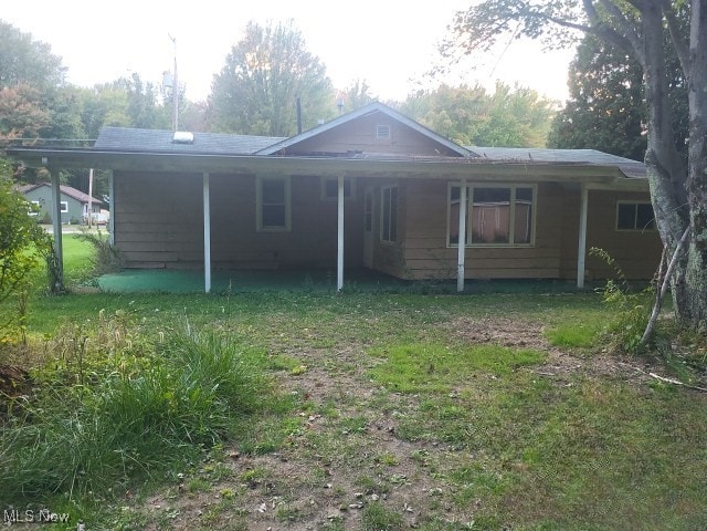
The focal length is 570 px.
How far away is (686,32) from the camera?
19.5 metres

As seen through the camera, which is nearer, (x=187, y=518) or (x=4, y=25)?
(x=187, y=518)

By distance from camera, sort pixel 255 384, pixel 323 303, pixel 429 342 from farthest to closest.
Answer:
1. pixel 323 303
2. pixel 429 342
3. pixel 255 384

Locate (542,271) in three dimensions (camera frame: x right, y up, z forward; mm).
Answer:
(4194, -134, 12547)

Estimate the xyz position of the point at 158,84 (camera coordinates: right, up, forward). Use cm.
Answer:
(-1947, 1803, 5659)

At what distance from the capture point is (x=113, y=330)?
5.13m

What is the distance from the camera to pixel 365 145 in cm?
1468

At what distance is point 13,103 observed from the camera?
131ft

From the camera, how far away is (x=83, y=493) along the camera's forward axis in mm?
3109

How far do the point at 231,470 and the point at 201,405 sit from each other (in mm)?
648

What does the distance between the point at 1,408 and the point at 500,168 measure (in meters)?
8.72

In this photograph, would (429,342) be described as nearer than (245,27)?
Yes

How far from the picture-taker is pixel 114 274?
40.4 feet

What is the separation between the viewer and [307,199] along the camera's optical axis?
1411 cm

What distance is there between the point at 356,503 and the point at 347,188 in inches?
460

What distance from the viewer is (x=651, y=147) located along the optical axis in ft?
24.1

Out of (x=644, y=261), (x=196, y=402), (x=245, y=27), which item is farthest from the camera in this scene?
(x=245, y=27)

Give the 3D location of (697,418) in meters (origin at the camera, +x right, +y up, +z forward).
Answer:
(2.68, -1.19, 4.41)

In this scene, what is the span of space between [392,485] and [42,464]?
2012mm

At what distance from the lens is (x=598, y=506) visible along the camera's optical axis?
3111mm

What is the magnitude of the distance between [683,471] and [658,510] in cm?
59

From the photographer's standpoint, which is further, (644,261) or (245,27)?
(245,27)

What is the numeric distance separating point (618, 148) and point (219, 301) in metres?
21.0
